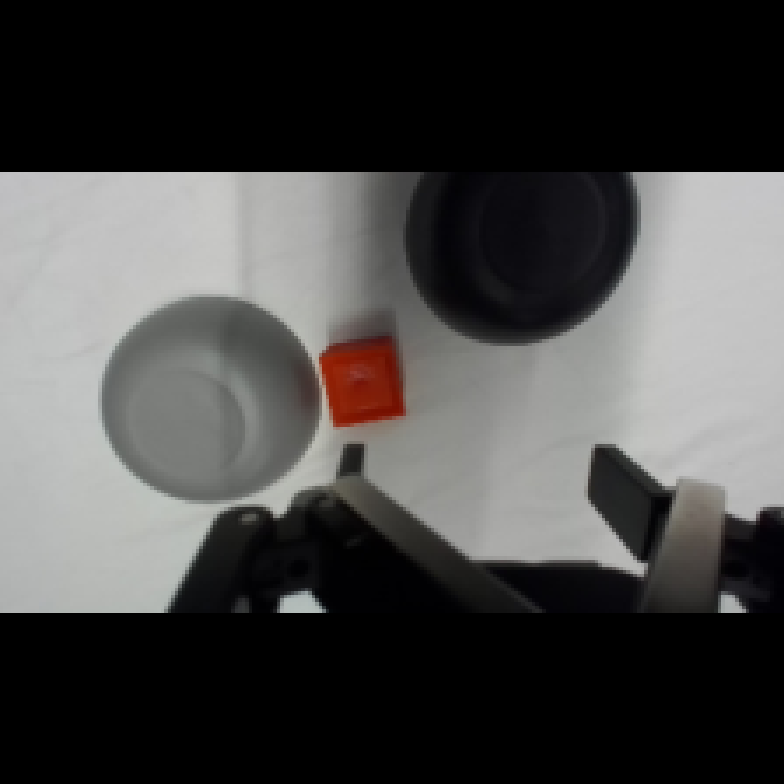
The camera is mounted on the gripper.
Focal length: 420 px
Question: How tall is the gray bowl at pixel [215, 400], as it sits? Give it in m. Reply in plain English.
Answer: It's 0.066 meters tall.

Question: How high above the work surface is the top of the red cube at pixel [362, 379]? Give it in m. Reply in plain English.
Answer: It reaches 0.050 meters.

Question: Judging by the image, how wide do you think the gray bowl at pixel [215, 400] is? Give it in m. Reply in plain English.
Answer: It measures about 0.154 meters.

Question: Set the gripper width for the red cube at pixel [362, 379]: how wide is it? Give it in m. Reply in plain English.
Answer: Looks like 0.053 meters.

